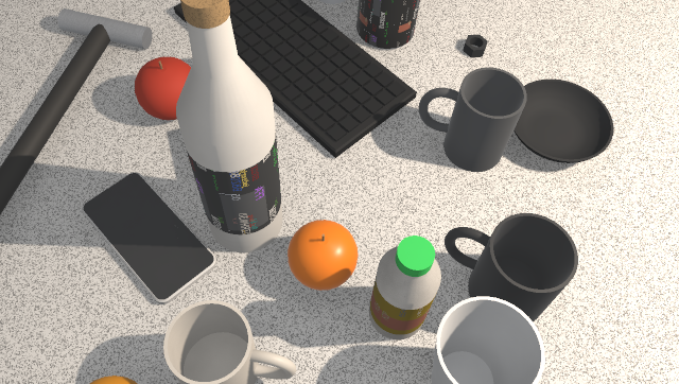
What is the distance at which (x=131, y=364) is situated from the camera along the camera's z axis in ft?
1.873

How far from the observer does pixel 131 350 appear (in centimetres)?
57.7

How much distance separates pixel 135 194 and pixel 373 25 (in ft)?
1.113

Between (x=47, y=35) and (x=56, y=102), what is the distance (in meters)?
0.135

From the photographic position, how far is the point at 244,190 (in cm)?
53.2

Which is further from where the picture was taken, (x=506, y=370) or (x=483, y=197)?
(x=483, y=197)

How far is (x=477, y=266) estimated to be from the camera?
58.6 centimetres

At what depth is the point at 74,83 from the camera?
2.334ft

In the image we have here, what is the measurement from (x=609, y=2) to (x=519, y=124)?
0.879ft

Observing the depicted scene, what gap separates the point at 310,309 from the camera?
0.604 m

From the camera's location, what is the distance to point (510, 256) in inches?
24.95

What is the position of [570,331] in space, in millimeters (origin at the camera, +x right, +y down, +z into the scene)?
(221, 134, 602)

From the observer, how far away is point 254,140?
482 millimetres

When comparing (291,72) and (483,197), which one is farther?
(291,72)

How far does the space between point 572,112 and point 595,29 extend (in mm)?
157

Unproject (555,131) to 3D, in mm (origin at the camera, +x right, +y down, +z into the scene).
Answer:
(248, -70, 721)

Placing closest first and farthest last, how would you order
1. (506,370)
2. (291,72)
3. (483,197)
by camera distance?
1. (506,370)
2. (483,197)
3. (291,72)
